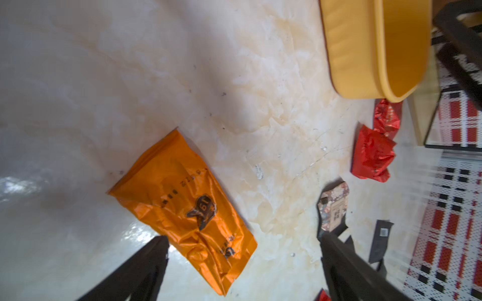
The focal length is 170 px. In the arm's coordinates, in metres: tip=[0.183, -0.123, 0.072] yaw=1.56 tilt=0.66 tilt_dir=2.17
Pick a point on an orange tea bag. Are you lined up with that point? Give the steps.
Orange tea bag: at (169, 190)
Going straight down, the gripper lands at: (209, 209)
Gap right in the picture ≈ -0.029 m
Gap up in the picture ≈ 0.020 m
Picture right, in the arm's axes = (cos(yaw), sin(yaw)) = (cos(1.56), sin(1.56)) = (0.011, 1.000)
Picture up, in the arm's axes = (-sin(yaw), cos(yaw)) = (-1.000, 0.011)
Move = gap right × picture right + gap up × picture up = -0.029 × (0.011, 1.000) + 0.020 × (-1.000, 0.011) = (-0.020, -0.029) m
Goal = tip + move = (0.183, -0.123) + (-0.020, -0.029) = (0.163, -0.152) m
Distance to move = √((-0.020)² + (-0.029)²) = 0.035 m
Lined up (within 0.02 m)? 0.035 ≥ 0.02, so no
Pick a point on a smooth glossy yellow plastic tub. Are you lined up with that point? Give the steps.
Smooth glossy yellow plastic tub: at (377, 32)
Going straight down, the gripper lands at: (209, 209)
Gap right in the picture ≈ 0.157 m
Gap up in the picture ≈ 0.148 m
Picture right, in the arm's axes = (cos(yaw), sin(yaw)) = (cos(1.56), sin(1.56)) = (0.011, 1.000)
Picture up, in the arm's axes = (-sin(yaw), cos(yaw)) = (-1.000, 0.011)
Move = gap right × picture right + gap up × picture up = 0.157 × (0.011, 1.000) + 0.148 × (-1.000, 0.011) = (-0.146, 0.159) m
Goal = tip + move = (0.183, -0.123) + (-0.146, 0.159) = (0.037, 0.036) m
Distance to move = √((-0.146)² + 0.159²) = 0.216 m
Lined up (within 0.02 m)? 0.216 ≥ 0.02, so no
